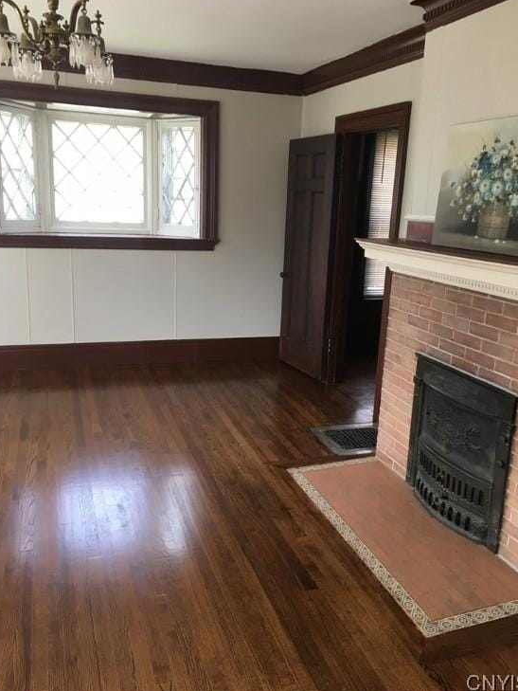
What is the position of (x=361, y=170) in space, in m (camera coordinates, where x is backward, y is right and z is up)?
(-5.61, 1.01, 1.73)

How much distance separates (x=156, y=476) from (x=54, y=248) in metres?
2.46

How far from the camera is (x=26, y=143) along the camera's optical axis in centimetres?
472

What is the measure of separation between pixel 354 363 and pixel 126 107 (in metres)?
3.08

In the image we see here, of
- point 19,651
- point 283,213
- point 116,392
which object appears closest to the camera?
point 19,651

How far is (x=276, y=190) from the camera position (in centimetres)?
527

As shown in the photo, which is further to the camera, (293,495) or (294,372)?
(294,372)

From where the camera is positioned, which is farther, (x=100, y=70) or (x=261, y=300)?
(x=261, y=300)

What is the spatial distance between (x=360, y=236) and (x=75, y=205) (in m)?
2.77

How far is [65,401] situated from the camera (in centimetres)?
425

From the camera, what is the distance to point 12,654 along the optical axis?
6.42 ft

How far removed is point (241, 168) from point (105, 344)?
2.00m

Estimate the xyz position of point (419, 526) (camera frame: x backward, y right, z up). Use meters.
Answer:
(-2.77, 0.78, -0.88)

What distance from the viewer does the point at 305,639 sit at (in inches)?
81.9

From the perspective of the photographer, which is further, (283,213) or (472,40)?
(283,213)

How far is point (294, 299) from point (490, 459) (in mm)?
2913

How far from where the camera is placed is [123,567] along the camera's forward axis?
2418mm

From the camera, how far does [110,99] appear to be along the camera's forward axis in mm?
4614

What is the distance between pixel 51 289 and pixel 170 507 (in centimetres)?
267

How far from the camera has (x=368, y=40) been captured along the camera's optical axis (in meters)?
3.81

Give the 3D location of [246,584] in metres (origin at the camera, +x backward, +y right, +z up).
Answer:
(-2.35, -0.05, -0.98)

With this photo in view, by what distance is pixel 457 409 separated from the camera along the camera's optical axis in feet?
8.99

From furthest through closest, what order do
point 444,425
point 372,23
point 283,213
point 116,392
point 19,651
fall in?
point 283,213 → point 116,392 → point 372,23 → point 444,425 → point 19,651
